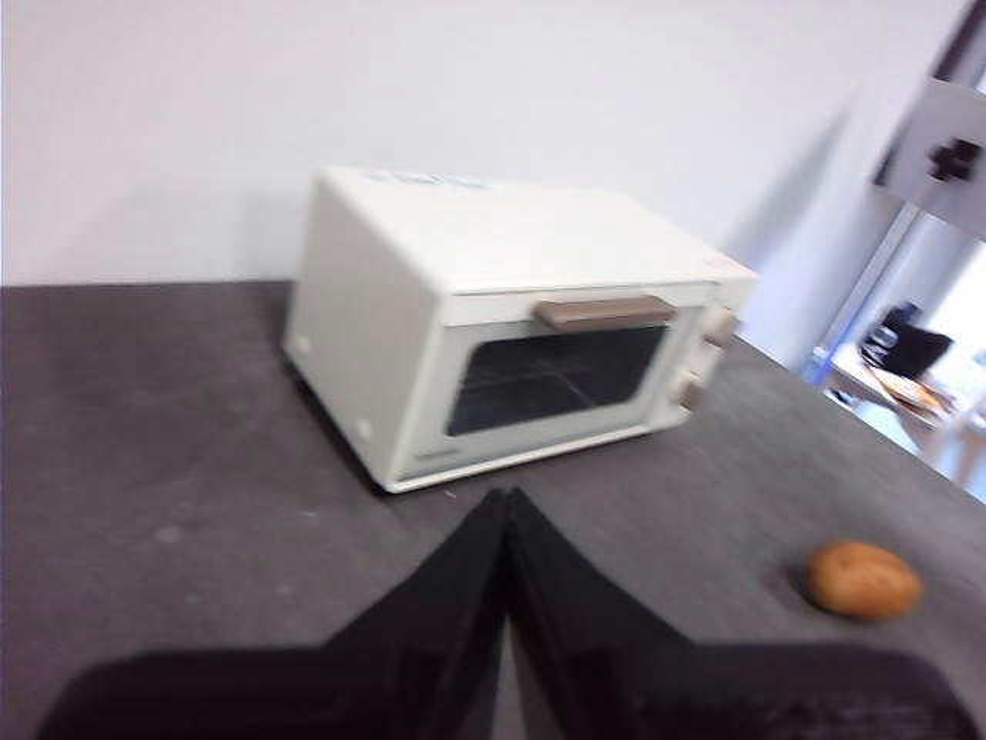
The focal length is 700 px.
The real-world width of the oven is close to 10.5 inches.
Physically, the oven is about 16.3 inches in length.
Measured from the camera, the oven is 19.6 inches away.
